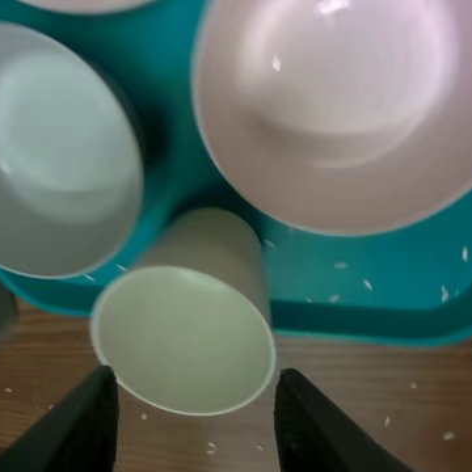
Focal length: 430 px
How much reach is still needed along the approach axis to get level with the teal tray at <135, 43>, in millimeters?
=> 154mm
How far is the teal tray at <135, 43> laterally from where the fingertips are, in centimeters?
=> left by 2.9cm
